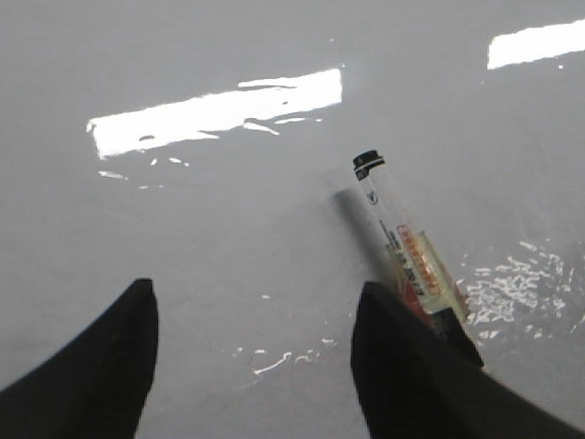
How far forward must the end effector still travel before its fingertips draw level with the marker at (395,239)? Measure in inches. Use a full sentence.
Along the tool axis, the marker at (395,239) sits beyond the tool tip by 4.4 inches.

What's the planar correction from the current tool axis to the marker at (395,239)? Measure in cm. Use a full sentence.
Aligning the claw with the marker at (395,239) in the gripper's frame takes 6.7 centimetres right and 4.1 centimetres down.

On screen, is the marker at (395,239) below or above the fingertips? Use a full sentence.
In the 2D image, the marker at (395,239) is above the fingertips.

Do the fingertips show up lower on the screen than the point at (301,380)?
No.

